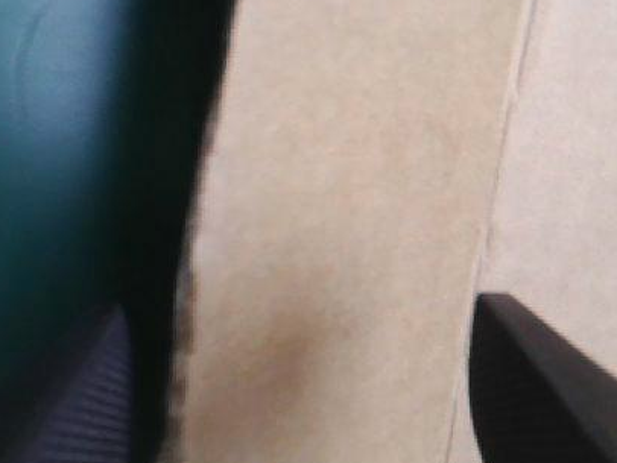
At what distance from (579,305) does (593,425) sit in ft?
0.456

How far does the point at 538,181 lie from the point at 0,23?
0.432 feet

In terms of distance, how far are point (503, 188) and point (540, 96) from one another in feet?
0.080

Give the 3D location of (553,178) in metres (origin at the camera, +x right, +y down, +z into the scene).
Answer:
(0.063, -0.014, 0.194)

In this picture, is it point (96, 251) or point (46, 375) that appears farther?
point (96, 251)

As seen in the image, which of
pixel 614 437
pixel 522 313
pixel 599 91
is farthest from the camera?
pixel 599 91

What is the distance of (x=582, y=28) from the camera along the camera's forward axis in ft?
0.596

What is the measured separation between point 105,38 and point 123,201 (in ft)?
0.101

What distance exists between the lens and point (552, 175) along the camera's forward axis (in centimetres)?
19.3

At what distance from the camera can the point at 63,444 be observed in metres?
0.090

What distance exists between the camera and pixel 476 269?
0.190 m

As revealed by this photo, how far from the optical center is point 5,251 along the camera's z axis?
136mm

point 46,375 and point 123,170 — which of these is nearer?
point 46,375

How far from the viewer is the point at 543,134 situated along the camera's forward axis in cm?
18.7

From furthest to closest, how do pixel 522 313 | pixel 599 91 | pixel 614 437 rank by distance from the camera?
1. pixel 599 91
2. pixel 522 313
3. pixel 614 437

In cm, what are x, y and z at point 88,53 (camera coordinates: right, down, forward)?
(-3.9, -3.2, 13.1)

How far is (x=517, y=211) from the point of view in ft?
0.630

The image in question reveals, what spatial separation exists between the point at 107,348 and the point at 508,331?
5.5 cm

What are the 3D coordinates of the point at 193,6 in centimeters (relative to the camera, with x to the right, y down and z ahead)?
(-2.1, -4.2, 13.6)

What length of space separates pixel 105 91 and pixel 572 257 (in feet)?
0.438

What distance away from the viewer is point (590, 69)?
187mm

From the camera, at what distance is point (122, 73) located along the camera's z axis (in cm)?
13.5
